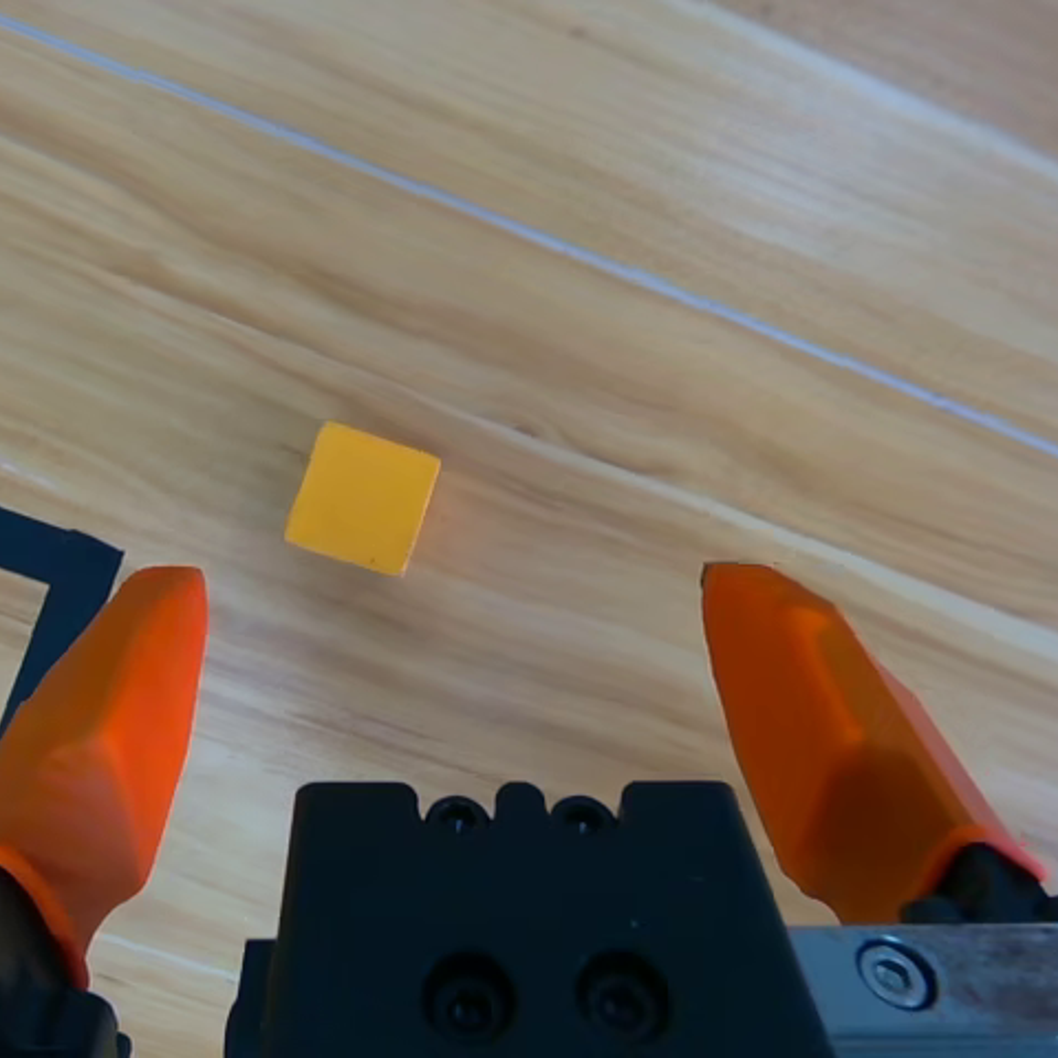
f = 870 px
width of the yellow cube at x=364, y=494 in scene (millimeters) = 38
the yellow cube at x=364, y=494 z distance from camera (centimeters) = 27
